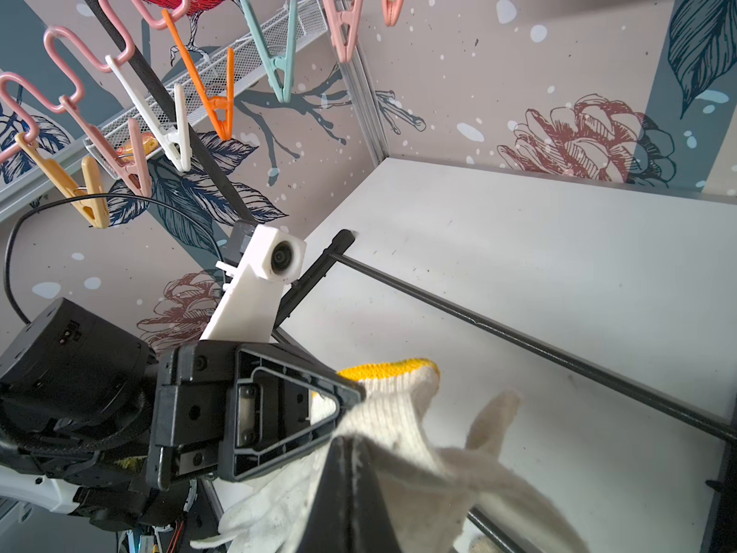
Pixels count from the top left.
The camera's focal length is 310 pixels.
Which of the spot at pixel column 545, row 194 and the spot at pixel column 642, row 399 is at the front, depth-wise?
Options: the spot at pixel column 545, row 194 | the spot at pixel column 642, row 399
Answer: the spot at pixel column 642, row 399
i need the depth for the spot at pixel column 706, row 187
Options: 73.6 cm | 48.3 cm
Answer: 48.3 cm
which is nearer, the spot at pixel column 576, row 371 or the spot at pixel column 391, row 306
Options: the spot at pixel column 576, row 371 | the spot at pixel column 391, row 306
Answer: the spot at pixel column 576, row 371
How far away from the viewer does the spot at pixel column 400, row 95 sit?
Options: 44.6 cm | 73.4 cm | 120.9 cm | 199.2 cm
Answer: 73.4 cm
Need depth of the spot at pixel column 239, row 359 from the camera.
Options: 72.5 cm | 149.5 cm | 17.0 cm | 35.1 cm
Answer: 17.0 cm
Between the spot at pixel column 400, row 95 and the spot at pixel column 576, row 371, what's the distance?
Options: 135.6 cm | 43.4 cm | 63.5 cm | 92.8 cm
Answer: 63.5 cm
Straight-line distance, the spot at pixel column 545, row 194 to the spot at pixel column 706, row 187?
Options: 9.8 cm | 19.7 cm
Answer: 19.7 cm
